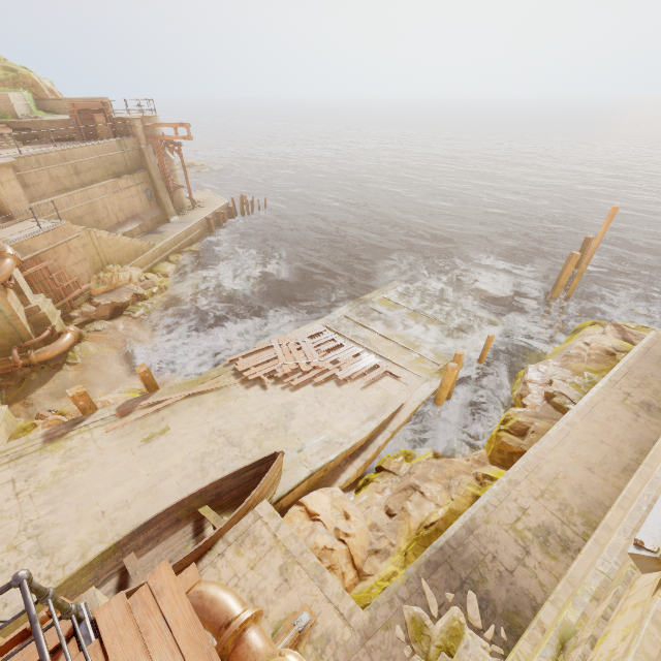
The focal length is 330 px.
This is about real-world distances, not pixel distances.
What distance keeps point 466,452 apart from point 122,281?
63.5 ft

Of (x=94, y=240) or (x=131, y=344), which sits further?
(x=94, y=240)

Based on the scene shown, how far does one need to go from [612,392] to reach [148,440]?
13.4 metres

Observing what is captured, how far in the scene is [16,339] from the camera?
43.2 ft

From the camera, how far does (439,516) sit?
7758 mm

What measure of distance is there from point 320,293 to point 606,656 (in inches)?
773

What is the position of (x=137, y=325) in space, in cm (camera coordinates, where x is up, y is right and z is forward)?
(25, -1016, 1744)

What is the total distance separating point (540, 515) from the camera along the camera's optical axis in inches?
264

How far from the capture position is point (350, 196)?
42000 millimetres

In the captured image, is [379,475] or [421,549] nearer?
[421,549]

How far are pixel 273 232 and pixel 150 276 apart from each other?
13.4m

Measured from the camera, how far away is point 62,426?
953 cm

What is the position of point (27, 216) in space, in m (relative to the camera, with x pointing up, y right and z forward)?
(5.57, -14.80, 16.14)

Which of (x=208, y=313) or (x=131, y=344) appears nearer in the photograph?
(x=131, y=344)

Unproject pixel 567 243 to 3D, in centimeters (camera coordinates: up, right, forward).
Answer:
(762, 2069, 2884)

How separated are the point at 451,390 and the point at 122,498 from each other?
11.1 m

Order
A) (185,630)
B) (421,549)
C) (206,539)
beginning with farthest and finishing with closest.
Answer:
(421,549), (206,539), (185,630)

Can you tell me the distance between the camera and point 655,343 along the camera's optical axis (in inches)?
442

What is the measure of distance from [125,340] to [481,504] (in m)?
16.5

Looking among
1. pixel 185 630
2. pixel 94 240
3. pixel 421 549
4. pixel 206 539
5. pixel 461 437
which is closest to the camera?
pixel 185 630

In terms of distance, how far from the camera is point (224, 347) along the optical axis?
1684cm

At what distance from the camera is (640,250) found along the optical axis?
2747 centimetres

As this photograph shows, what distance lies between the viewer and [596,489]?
7.14 metres
